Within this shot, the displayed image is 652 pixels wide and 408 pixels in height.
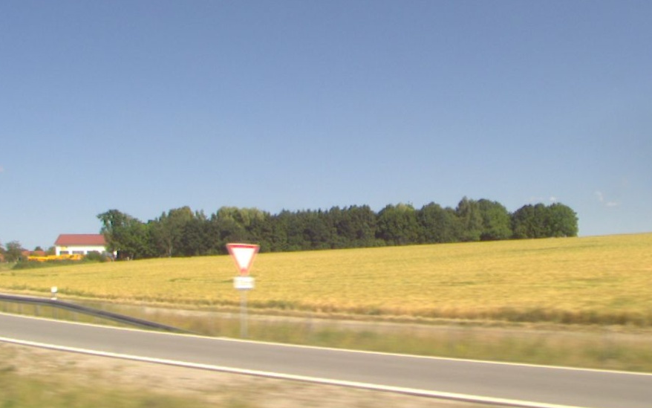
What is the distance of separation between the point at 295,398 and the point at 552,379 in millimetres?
4832

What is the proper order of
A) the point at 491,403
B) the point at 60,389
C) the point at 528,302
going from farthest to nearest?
1. the point at 528,302
2. the point at 60,389
3. the point at 491,403

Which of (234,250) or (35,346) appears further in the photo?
(234,250)

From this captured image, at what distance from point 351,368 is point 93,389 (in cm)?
469

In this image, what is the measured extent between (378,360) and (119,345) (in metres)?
6.95

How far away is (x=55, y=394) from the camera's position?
12.8 m

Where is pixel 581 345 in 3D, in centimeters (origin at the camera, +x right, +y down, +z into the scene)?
(761, 401, 2114)

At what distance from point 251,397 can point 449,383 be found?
3.22m

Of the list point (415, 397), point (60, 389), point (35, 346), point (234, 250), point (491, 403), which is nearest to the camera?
point (491, 403)

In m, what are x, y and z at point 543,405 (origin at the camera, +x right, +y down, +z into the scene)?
(2.83, 2.50, 9.19)

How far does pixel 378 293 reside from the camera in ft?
163

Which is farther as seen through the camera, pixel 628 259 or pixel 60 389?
pixel 628 259

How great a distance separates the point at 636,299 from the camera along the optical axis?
116 ft

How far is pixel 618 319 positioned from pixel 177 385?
24.8m

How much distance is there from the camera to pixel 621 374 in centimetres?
1319

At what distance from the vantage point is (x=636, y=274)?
55236 mm

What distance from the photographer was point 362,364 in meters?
14.7

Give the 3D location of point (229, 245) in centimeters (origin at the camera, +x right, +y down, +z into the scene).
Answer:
(-317, 134, 2419)

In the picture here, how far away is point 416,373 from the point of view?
13120mm

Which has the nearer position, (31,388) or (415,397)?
(415,397)

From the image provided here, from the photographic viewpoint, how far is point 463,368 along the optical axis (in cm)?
1392

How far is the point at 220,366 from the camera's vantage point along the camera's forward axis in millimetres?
13804

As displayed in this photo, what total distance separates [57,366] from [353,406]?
292 inches
